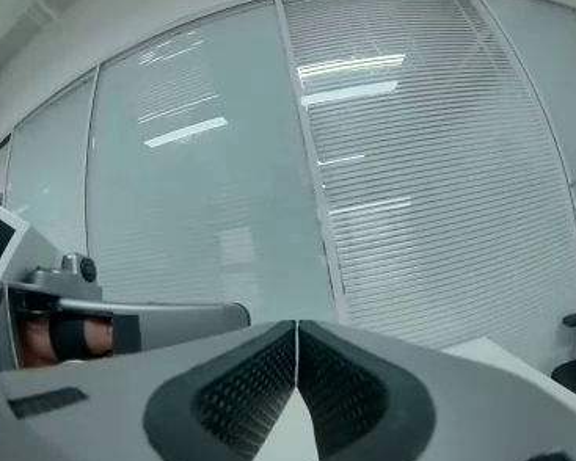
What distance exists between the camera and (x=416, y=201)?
0.730 metres

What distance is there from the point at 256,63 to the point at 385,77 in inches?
20.44

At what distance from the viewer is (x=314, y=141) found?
783mm

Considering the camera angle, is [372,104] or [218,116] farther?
[218,116]

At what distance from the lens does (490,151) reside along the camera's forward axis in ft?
2.217

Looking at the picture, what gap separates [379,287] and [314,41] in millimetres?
983

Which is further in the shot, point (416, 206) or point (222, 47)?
point (222, 47)

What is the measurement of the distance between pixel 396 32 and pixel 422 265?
0.953 m

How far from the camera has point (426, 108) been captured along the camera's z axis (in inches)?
28.29

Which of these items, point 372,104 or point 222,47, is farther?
point 222,47

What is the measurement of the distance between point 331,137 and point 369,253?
420 mm

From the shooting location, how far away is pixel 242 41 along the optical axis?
0.825 m

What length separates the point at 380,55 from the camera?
0.743m

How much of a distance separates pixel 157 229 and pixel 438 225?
1020 millimetres

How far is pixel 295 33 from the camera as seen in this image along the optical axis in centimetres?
79.3

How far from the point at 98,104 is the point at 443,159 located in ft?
5.265

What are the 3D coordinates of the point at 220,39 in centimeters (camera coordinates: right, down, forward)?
(-31.7, -83.9, 84.1)

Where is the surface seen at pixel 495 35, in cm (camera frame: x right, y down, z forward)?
(96.2, -87.4, 63.9)

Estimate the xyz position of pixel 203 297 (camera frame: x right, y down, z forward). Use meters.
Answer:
(-0.305, 0.244, 0.836)

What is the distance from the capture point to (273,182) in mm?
801

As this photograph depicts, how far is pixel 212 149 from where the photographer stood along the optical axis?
0.833 meters
